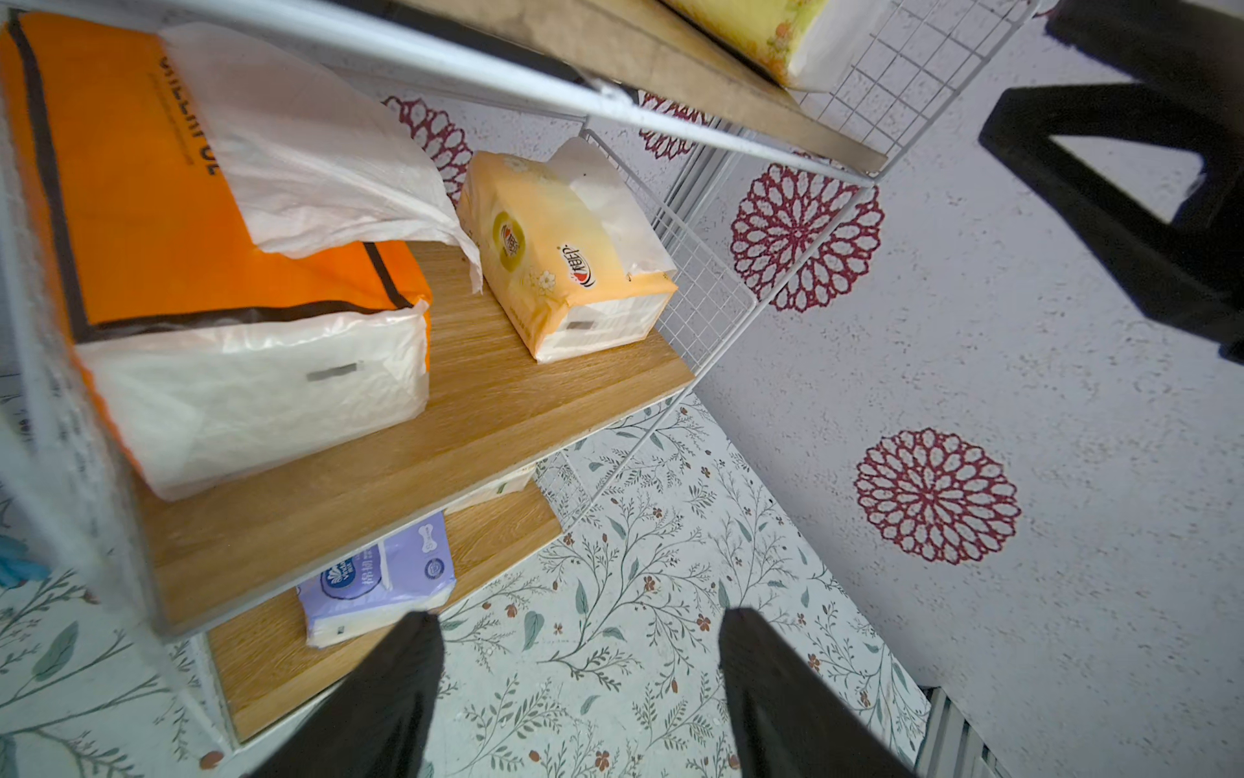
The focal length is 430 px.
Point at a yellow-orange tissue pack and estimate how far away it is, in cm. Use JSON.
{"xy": [580, 295], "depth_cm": 23.0}
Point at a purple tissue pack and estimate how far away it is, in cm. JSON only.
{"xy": [395, 579], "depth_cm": 32.3}
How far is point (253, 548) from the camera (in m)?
0.147
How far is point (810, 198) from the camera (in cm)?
61.4
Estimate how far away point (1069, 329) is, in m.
0.457
